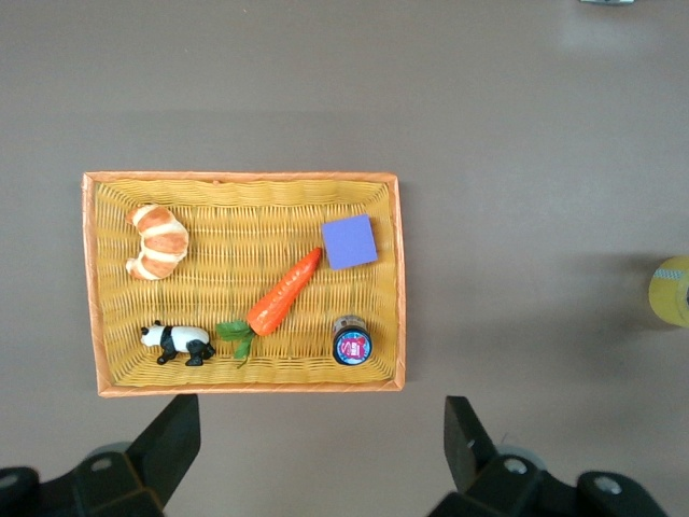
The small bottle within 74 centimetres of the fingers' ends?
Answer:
Yes
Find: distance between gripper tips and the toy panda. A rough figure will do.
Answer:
Roughly 44 centimetres
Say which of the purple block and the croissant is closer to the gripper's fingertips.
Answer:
The purple block
